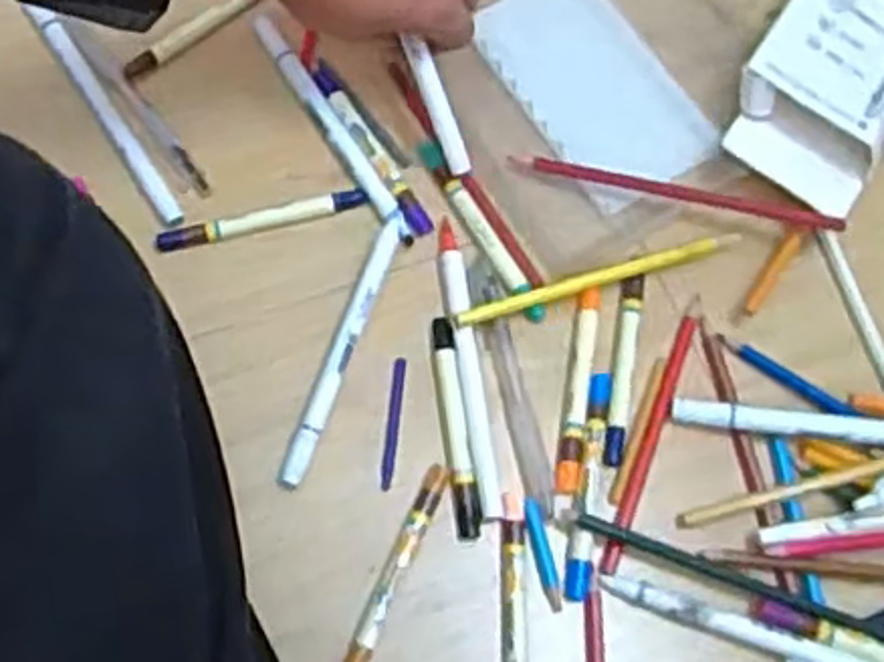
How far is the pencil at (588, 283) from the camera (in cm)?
57.4
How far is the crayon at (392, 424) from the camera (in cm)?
55.7
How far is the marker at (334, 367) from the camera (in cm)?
56.4
